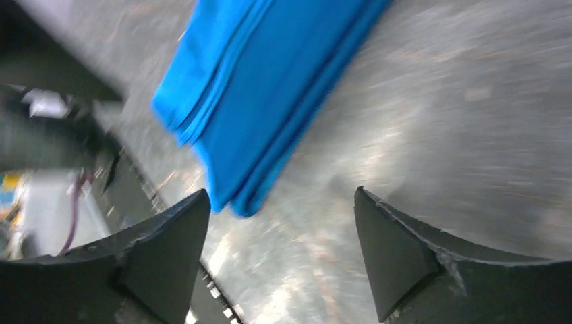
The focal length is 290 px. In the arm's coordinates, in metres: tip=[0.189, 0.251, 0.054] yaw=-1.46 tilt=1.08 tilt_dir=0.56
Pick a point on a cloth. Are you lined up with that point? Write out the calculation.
Cloth: at (247, 84)
Going straight down, the gripper lands at: (330, 191)
Error right in the image ≈ -0.069 m
Error up in the image ≈ 0.080 m
Image right, in the arm's axes = (cos(yaw), sin(yaw)) = (cos(-1.46), sin(-1.46)) = (0.111, -0.994)
Image up, in the arm's axes = (-sin(yaw), cos(yaw)) = (0.994, 0.111)
Move = error right * image right + error up * image up = -0.069 * (0.111, -0.994) + 0.080 * (0.994, 0.111) = (0.072, 0.077) m
New position = tip + move = (0.189, 0.251) + (0.072, 0.077) = (0.261, 0.328) m
Distance to move = sqrt(0.072^2 + 0.077^2) = 0.105 m
Lined up (within 0.02 m)? 0.105 >= 0.02, so no
